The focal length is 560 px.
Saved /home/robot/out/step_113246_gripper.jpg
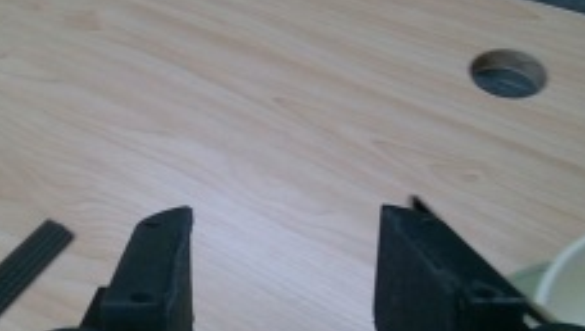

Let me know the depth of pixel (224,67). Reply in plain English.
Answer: Pixel (224,67) is at a depth of 41.4 cm.
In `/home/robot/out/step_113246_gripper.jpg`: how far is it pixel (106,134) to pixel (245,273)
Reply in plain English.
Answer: A straight line from pixel (106,134) to pixel (245,273) would be 14.8 cm long.
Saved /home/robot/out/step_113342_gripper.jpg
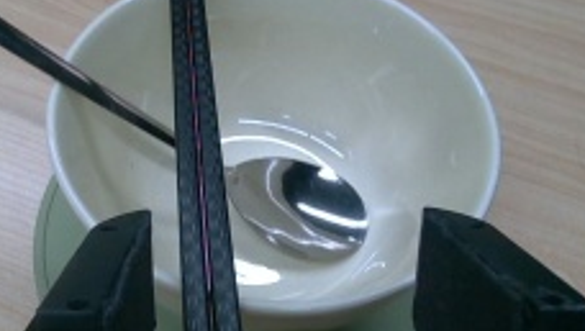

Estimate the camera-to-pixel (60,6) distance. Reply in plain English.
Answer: Pixel (60,6) lies at roughly 26.9 cm from the camera.
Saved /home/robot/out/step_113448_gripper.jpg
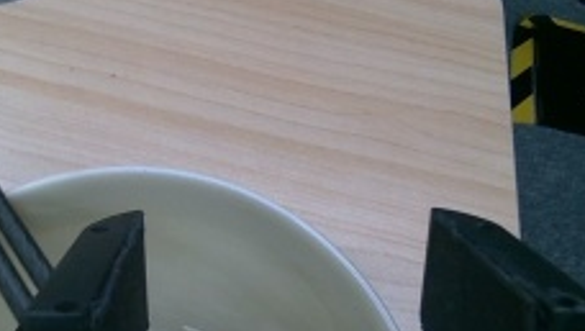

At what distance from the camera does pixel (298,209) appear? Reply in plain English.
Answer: Pixel (298,209) appears at a camera distance of 21.9 cm.
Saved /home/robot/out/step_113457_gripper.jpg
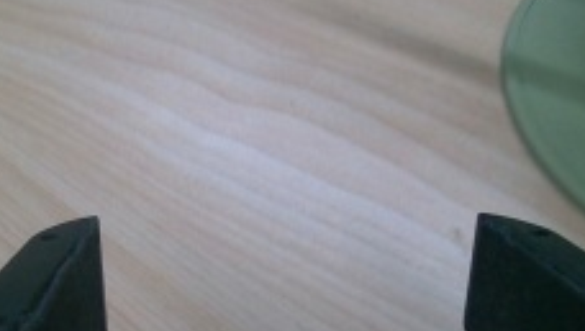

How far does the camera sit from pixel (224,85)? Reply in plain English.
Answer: In this image, the depth of pixel (224,85) is roughly 21.8 cm.
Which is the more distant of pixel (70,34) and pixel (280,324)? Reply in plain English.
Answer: Out of pixel (70,34) and pixel (280,324), the one further from the camera is pixel (70,34).
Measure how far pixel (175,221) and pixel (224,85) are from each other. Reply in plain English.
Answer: Pixel (175,221) and pixel (224,85) are 6.1 cm apart.
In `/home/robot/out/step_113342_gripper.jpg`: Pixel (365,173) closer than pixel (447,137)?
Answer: nope
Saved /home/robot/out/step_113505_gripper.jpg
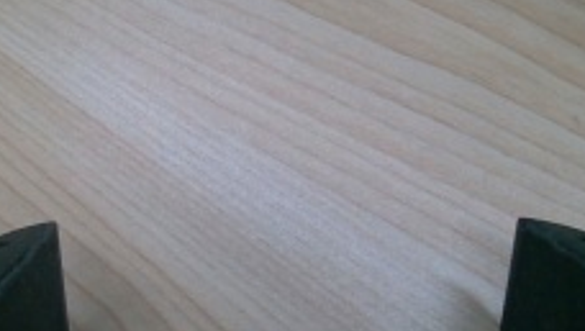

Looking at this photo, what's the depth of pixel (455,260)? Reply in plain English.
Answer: The depth of pixel (455,260) is 11.1 cm.
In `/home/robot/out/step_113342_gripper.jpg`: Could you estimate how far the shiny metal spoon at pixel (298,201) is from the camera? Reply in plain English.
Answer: From the lens, the shiny metal spoon at pixel (298,201) is about 18.3 cm away.
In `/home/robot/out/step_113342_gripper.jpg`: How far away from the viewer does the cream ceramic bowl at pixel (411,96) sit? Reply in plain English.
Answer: The range from the camera to the cream ceramic bowl at pixel (411,96) is 18.8 cm.
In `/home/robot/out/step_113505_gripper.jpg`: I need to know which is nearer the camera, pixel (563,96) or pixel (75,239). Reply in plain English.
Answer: Between pixel (563,96) and pixel (75,239), the one that comes first in depth is pixel (75,239).
